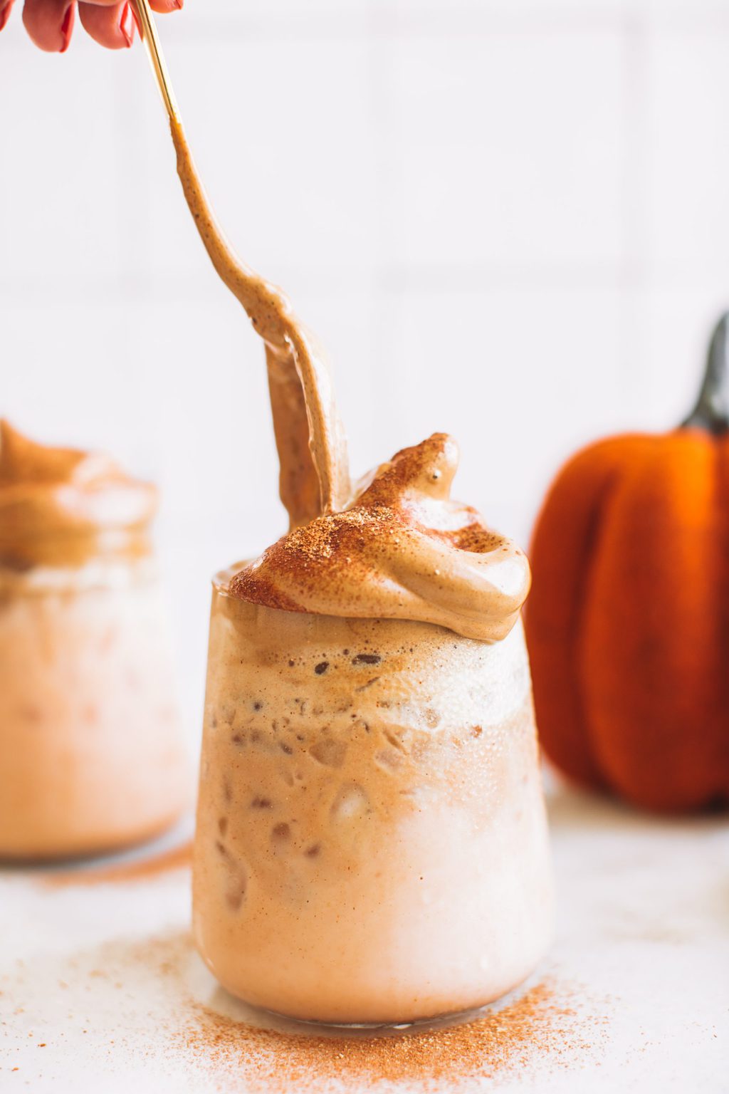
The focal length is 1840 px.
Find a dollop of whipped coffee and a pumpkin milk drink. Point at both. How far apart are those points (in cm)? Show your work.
Dollop of whipped coffee: pixel (385, 514), depth ≈ 43.0 cm
Pumpkin milk drink: pixel (363, 726), depth ≈ 42.0 cm
Difference across the image ≈ 4.9 cm
Depth difference = 43.0 - 42.0 = 1.0 cm
Straight-line distance = √(difference across the image² + depth difference²) = √(4.9² + 1.0²) = 5.0 cm
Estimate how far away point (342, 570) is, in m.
0.41
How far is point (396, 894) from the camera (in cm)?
42.3
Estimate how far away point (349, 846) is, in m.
0.42
